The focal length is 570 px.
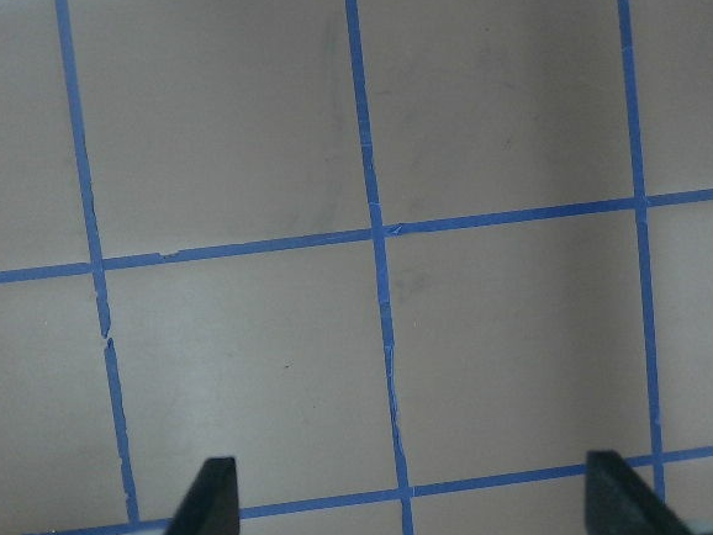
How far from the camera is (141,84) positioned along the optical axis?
48.4cm

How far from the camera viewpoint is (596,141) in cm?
49.9

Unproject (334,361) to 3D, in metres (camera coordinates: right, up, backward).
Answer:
(-0.019, -0.084, -0.509)

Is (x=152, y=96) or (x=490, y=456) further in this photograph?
(x=490, y=456)

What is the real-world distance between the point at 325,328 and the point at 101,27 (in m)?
0.316

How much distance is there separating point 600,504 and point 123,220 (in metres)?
0.451

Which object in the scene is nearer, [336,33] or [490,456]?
[336,33]

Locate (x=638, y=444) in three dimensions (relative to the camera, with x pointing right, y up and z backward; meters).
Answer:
(0.259, -0.163, -0.523)

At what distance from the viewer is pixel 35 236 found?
0.491 m

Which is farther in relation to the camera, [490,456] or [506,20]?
[490,456]

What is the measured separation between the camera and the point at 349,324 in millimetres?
506

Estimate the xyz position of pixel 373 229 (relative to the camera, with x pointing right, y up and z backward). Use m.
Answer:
(0.015, 0.033, -0.500)

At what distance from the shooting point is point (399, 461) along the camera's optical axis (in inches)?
20.39

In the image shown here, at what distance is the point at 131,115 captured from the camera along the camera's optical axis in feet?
1.593

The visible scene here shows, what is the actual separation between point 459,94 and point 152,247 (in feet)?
0.971

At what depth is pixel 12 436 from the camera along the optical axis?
504mm

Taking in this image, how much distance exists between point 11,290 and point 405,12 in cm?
41.2

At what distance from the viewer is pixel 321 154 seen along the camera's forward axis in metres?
0.493

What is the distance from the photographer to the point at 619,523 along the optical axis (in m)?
0.125

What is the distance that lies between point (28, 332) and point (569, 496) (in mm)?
504

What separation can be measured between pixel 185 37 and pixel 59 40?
0.104m
